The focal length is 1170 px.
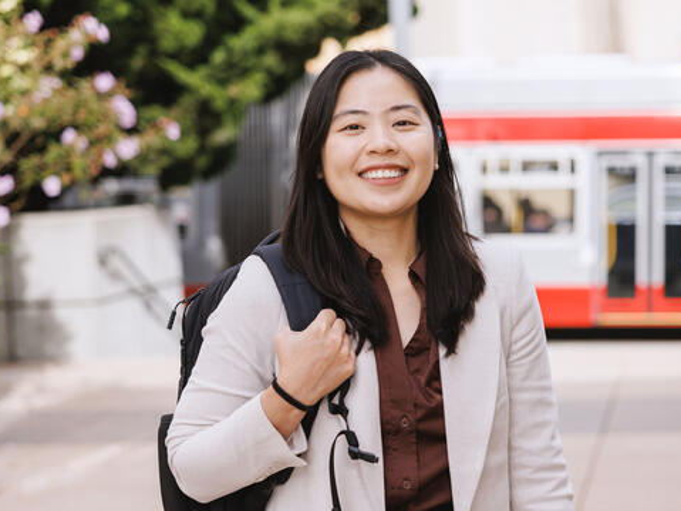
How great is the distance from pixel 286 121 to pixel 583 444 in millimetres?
11394

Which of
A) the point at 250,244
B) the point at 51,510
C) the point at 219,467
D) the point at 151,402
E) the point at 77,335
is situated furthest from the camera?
the point at 250,244

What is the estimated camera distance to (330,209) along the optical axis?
202cm

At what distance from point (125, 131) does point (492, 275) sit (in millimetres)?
9469

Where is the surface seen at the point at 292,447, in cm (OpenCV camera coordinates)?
(-7, 30, 182)

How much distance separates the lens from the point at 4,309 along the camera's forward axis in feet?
35.8

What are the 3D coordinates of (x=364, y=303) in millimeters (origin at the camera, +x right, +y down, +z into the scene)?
(39, 77, 1862)

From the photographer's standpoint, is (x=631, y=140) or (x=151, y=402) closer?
(x=151, y=402)

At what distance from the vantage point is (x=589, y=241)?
41.2ft

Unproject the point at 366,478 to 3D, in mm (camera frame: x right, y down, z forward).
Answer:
(40, 345, 1804)

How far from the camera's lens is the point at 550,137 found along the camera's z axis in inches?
494

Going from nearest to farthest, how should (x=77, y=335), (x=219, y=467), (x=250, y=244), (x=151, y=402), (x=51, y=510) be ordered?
(x=219, y=467)
(x=51, y=510)
(x=151, y=402)
(x=77, y=335)
(x=250, y=244)

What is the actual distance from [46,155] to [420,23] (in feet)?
54.1

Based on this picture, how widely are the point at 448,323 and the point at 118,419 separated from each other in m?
6.71

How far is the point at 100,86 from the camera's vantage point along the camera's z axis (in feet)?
31.0

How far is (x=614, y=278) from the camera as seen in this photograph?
494 inches

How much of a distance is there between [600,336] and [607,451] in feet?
20.6

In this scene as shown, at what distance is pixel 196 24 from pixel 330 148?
9.35 m

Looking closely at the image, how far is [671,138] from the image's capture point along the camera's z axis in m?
12.4

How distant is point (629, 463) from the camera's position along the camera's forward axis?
6660 mm

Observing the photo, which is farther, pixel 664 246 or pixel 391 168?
pixel 664 246

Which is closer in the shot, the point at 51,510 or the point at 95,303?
the point at 51,510

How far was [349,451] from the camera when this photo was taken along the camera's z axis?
5.87ft
